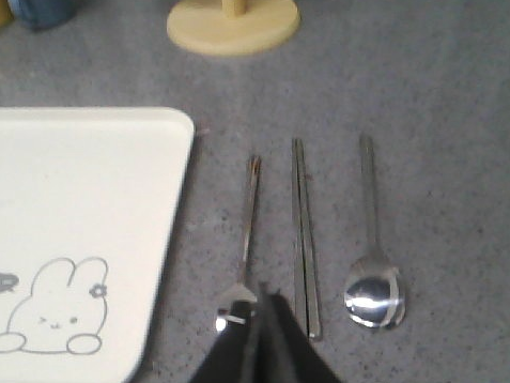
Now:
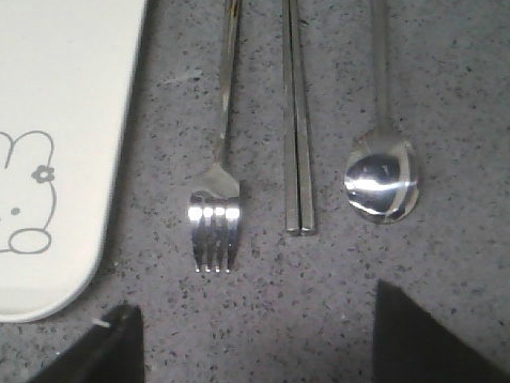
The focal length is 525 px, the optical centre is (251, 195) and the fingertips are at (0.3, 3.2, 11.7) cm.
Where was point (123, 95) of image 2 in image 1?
[166, 229]
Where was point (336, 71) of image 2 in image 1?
[335, 213]
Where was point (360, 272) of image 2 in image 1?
[360, 372]
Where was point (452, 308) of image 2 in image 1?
out of view
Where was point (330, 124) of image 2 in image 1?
[332, 253]
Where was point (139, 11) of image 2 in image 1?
[181, 168]
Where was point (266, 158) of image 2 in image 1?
[280, 279]
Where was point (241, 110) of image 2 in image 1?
[259, 242]
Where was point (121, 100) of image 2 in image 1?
[164, 232]
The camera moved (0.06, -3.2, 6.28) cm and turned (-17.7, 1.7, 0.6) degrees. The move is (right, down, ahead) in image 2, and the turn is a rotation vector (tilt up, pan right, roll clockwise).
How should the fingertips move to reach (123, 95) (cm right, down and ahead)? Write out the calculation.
In image 1: (166, 229)
Lens distortion: small
Corrected for the turn = (166, 229) rotated by (17.7, -1.7, -0.6) degrees = (147, 65)
Shift in y = 65 - 95 = -30 px
Pixels from centre = 65 - 195 = -130 px
Depth = (focal length * move down - pixels from centre * move ahead) / shift = (525 * (-3.2) - (-130) * 6.28) / (-30) = (-1680 - (-816.4)) / (-30) = -863.6 / (-30) = 28.8 cm
Right of the camera = (x - centre x) * depth / focal length = (123 - 251) * 28.8 / 525 = -7.0 cm
Down from the camera = (y - centre y) * depth / focal length = (95 - 195) * 28.8 / 525 = -5.5 cm
Offset = (right, down, depth) - fingertips = (-7.0, -5.5, 28.8) - (0.3, 3.2, 11.7) = (-7.3, -8.7, 17.1) cm
Is that point where the fingertips would close? no
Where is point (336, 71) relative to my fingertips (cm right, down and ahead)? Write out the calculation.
In image 1: (335, 213)
Lens distortion: small
Corrected for the turn = (335, 213) rotated by (17.7, -1.7, -0.6) degrees = (321, 46)
Shift in y = 46 - 71 = -25 px
Pixels from centre = 46 - 195 = -149 px
Depth = (focal length * move down - pixels from centre * move ahead) / shift = (525 * (-3.2) - (-149) * 6.28) / (-25) = (-1680 - (-935.72)) / (-25) = -744.28 / (-25) = 29.8 cm
Right of the camera = (x - centre x) * depth / focal length = (336 - 251) * 29.8 / 525 = 4.8 cm
Down from the camera = (y - centre y) * depth / focal length = (71 - 195) * 29.8 / 525 = -7.0 cm
Offset = (right, down, depth) - fingertips = (4.8, -7.0, 29.8) - (0.3, 3.2, 11.7) = (4.5, -10.2, 18.1) cm
Is that point where the fingertips would close? no
